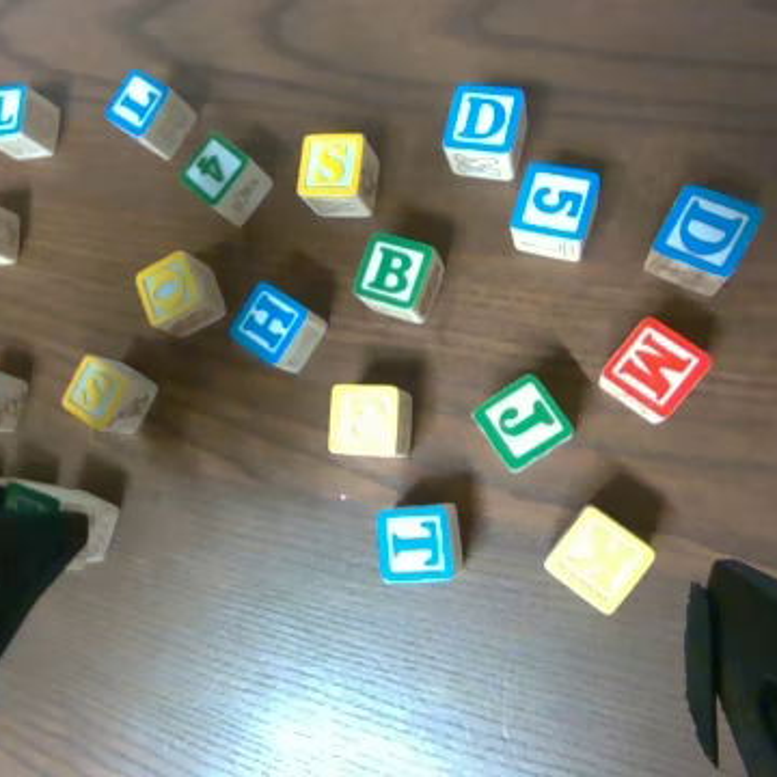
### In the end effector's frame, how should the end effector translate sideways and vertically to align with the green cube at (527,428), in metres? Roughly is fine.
0.08 m right, 0.06 m down

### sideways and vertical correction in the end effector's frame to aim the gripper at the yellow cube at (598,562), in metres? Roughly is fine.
0.11 m right, 0.10 m down

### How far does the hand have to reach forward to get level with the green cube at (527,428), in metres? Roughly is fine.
0.18 m

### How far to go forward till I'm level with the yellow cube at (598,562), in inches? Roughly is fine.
6 in

